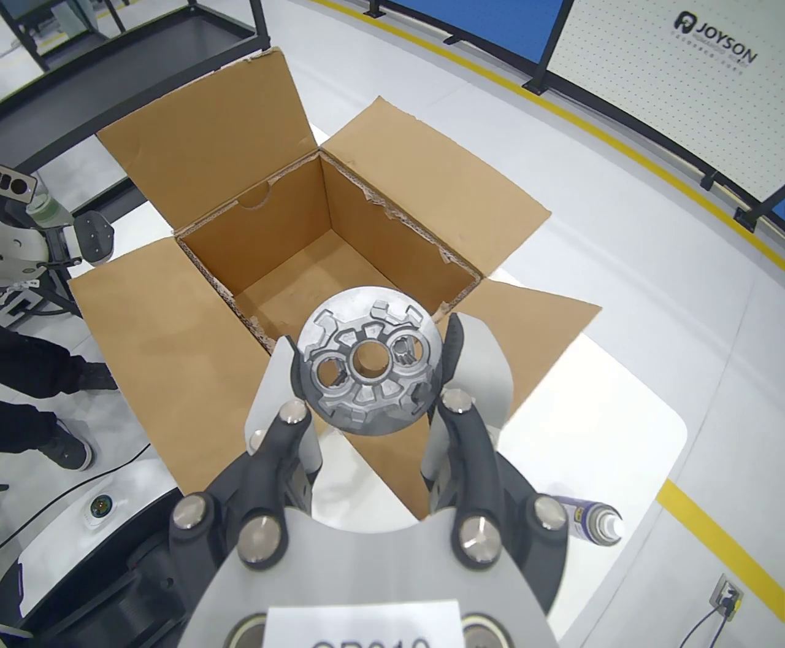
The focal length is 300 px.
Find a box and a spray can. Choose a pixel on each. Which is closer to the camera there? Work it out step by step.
Box: at (330, 203), depth ≈ 49.2 cm
Spray can: at (582, 513), depth ≈ 31.9 cm
Depths: 31.9 < 49.2
Closer: spray can
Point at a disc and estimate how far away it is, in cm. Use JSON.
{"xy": [367, 369], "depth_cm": 10.4}
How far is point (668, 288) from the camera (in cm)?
130.3
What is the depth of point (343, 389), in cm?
10.4
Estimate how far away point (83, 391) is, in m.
1.009
